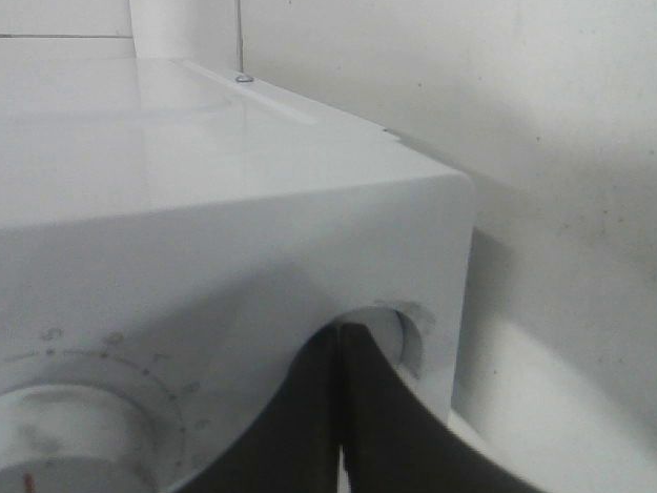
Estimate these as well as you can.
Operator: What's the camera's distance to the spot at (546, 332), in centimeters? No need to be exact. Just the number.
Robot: 13
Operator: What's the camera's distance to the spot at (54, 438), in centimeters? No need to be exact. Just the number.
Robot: 8
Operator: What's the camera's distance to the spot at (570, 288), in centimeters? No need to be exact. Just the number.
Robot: 12
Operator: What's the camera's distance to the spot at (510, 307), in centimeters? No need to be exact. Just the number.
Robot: 14
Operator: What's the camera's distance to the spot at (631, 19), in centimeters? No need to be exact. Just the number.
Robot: 10
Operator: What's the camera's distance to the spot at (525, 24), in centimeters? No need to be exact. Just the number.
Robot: 12
